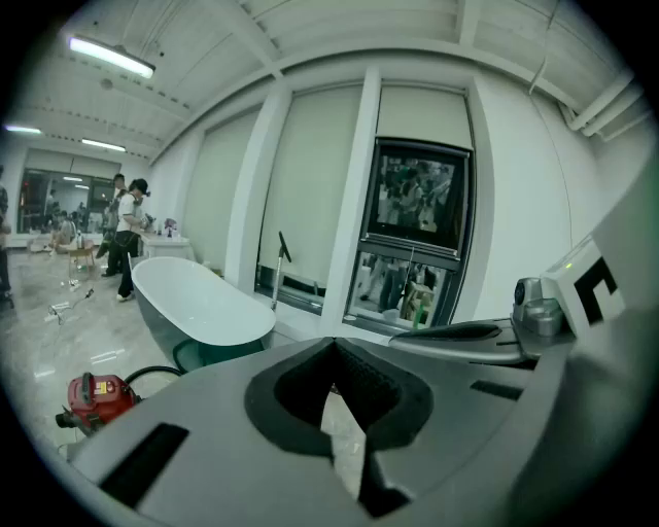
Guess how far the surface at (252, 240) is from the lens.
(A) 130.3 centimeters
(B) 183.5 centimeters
A
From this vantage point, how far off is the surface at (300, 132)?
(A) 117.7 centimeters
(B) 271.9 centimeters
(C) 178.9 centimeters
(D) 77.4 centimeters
A
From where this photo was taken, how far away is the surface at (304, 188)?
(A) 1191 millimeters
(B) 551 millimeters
A
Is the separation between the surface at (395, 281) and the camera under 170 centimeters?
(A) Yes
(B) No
A
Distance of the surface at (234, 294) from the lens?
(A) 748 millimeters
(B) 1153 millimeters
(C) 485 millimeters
B
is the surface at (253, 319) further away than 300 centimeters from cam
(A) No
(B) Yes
A
